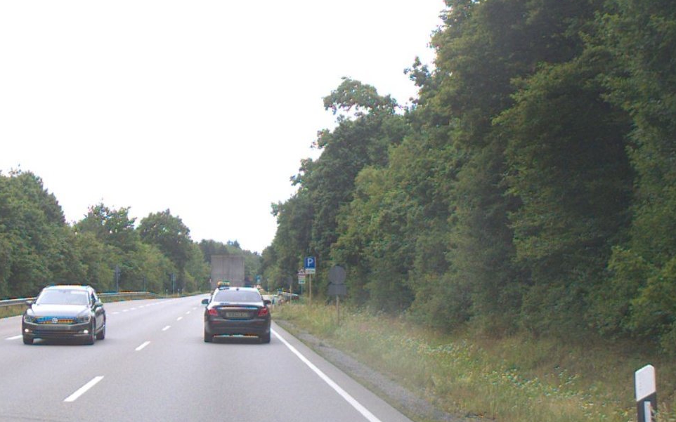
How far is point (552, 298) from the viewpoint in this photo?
26.2 metres

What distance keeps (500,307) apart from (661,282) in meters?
19.3

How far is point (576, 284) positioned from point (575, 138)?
2.97 meters

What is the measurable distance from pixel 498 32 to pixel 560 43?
3085mm

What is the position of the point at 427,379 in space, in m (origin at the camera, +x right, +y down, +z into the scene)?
(1.50, 2.69, 19.06)

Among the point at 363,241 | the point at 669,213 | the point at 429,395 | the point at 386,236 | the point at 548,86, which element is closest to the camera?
the point at 669,213

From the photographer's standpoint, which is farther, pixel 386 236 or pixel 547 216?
pixel 386 236

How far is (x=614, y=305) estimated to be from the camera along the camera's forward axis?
2048 centimetres

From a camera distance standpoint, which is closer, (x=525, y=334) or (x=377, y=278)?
(x=525, y=334)

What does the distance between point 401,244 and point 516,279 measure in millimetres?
23450

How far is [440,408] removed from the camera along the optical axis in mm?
14918

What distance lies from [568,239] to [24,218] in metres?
59.7

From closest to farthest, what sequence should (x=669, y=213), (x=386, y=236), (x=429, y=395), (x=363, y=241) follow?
(x=669, y=213)
(x=429, y=395)
(x=386, y=236)
(x=363, y=241)

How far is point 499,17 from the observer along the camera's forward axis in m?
22.7

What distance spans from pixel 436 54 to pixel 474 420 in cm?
1263

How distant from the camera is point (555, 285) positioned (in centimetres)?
2552

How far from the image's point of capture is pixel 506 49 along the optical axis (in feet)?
74.9

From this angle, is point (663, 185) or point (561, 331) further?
point (561, 331)

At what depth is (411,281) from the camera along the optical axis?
47158 mm

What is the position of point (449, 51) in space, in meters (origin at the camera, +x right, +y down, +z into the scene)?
(2.25, -3.08, 23.62)

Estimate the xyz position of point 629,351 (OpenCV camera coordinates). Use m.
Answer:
(5.28, 2.45, 21.04)

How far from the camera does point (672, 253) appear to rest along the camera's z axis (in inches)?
620

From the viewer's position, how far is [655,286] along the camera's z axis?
14.2 meters
